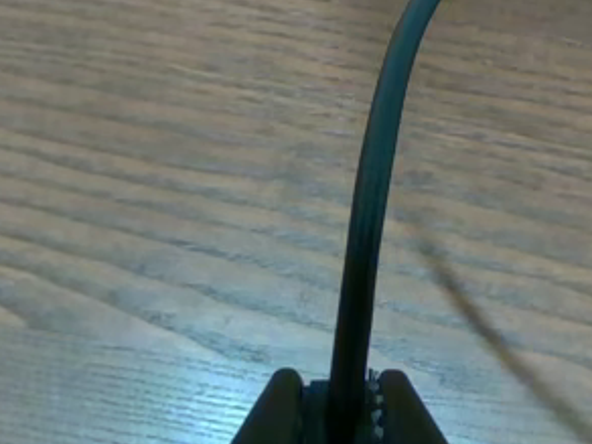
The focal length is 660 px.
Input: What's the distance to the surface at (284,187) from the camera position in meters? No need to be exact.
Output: 0.25
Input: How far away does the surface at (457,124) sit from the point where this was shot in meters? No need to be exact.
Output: 0.24
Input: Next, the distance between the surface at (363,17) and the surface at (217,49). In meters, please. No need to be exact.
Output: 0.06
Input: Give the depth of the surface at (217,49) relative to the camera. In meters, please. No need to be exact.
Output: 0.25
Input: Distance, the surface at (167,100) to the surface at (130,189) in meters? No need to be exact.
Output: 0.04
